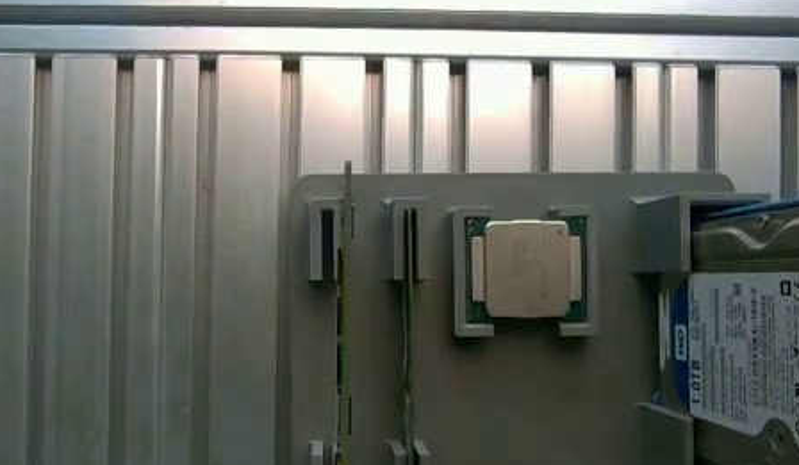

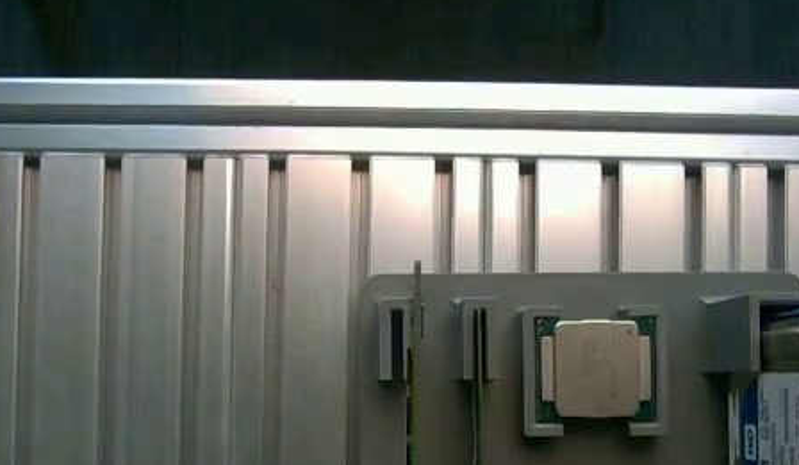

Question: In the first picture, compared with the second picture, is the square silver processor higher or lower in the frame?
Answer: higher

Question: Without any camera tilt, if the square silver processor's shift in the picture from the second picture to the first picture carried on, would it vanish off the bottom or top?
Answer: top

